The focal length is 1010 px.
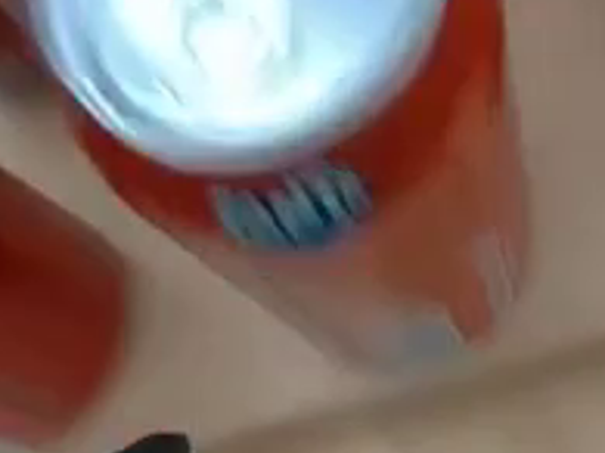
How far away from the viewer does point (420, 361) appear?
23.7 centimetres

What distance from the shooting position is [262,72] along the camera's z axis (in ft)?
0.438

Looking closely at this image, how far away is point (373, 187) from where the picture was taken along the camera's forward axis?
13.7 cm

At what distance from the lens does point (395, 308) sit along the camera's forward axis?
183mm

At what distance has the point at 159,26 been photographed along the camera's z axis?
0.457ft

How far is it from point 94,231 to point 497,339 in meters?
0.104

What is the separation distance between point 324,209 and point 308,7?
0.027 metres

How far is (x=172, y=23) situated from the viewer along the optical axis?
0.456ft

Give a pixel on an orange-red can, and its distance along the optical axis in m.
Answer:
(283, 57), 0.133 m

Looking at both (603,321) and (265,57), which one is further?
(603,321)

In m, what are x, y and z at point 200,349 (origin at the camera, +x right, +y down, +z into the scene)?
(-0.025, 0.032, 0.261)

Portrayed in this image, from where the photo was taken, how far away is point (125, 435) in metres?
0.266

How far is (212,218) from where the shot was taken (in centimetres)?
14.1

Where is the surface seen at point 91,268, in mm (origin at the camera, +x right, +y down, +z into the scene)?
(-49, 10, 243)

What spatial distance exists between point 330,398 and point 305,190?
0.138m

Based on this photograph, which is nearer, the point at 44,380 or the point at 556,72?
the point at 44,380

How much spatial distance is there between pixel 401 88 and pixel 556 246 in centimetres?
11.9

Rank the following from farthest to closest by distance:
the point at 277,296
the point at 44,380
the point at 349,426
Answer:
the point at 349,426, the point at 44,380, the point at 277,296
